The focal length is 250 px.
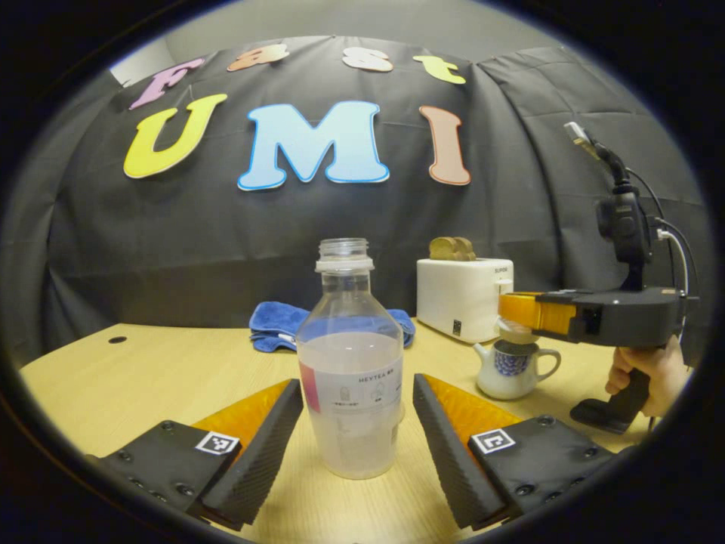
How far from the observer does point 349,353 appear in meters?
0.113

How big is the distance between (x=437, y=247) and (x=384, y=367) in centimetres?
44.0

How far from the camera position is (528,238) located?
0.566 m

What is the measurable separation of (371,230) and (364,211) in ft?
0.178

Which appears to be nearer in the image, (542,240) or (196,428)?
(196,428)

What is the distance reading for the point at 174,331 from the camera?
490 mm

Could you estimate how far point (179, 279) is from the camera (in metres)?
0.500

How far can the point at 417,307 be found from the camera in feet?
1.913

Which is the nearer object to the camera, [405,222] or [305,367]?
[305,367]

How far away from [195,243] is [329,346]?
57.5 cm

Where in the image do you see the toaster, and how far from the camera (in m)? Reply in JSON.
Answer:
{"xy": [465, 298], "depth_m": 0.416}

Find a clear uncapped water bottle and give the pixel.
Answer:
(352, 363)

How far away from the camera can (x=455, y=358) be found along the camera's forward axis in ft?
1.238

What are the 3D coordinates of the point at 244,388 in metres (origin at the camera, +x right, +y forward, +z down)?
(-0.169, 0.280, 0.191)

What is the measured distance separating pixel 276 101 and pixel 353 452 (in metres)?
0.856

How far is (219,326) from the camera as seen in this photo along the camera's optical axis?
1.750 ft

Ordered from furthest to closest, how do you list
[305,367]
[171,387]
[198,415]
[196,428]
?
1. [171,387]
2. [198,415]
3. [305,367]
4. [196,428]

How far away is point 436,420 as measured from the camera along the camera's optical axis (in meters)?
0.087

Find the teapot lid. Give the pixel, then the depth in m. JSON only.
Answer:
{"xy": [516, 330], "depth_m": 0.214}

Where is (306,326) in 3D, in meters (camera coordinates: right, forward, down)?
(-0.031, 0.127, 0.034)

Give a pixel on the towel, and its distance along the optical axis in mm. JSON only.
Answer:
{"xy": [276, 324], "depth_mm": 478}
